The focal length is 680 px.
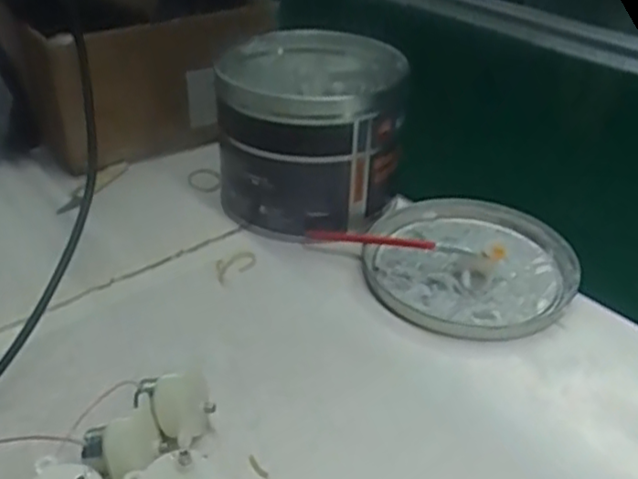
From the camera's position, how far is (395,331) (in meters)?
0.383

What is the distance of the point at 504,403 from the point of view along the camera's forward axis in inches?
13.43

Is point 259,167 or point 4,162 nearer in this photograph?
point 259,167

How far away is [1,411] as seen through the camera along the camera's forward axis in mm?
328

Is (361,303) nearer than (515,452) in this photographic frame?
No

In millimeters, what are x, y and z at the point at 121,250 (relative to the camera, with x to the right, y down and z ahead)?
(-121, 7, 419)

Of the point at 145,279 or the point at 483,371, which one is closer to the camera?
the point at 483,371

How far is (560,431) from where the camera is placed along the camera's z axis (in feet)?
1.077

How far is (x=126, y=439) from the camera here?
0.291 metres

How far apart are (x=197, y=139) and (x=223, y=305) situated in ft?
0.643

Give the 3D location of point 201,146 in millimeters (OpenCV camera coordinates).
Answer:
(-94, -74, 548)

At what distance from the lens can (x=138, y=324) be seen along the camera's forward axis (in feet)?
1.270

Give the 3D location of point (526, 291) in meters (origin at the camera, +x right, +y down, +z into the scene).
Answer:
(0.127, 0.031, 0.417)

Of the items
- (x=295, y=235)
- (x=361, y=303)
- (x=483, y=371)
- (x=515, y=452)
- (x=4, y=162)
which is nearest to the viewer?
(x=515, y=452)

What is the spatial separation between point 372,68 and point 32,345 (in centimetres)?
28.4

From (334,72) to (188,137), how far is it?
12.7cm

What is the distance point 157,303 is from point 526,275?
22.7 cm

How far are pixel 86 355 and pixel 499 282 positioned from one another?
0.245 m

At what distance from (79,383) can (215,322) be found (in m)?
0.078

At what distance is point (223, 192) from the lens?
0.494 meters

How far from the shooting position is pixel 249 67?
49.6cm

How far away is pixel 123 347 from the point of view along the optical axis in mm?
373

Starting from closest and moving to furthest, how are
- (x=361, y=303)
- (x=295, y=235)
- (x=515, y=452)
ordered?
(x=515, y=452) → (x=361, y=303) → (x=295, y=235)
